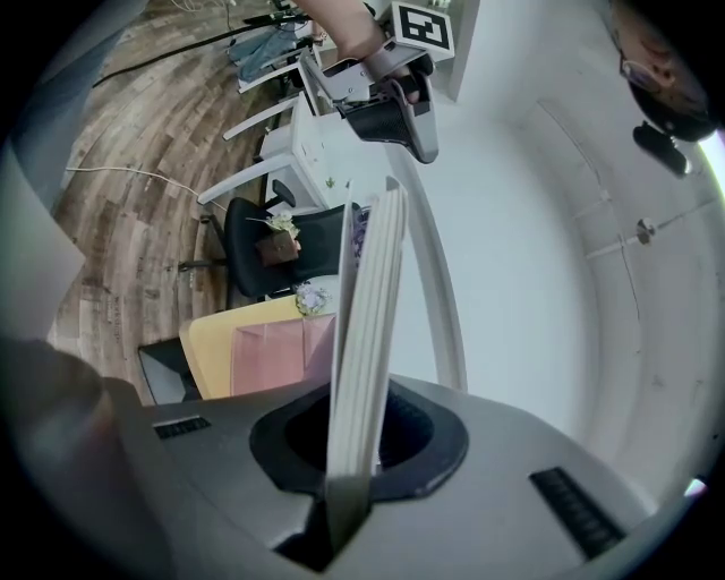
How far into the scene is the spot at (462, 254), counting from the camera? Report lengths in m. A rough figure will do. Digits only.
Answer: 1.05
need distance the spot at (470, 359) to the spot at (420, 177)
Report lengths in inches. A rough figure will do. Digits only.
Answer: 54
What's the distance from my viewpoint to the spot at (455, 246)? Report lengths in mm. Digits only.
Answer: 1064
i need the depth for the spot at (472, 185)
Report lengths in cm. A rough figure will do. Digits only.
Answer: 112
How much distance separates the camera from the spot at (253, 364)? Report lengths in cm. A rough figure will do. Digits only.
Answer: 26
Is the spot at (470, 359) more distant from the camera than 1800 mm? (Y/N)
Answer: N
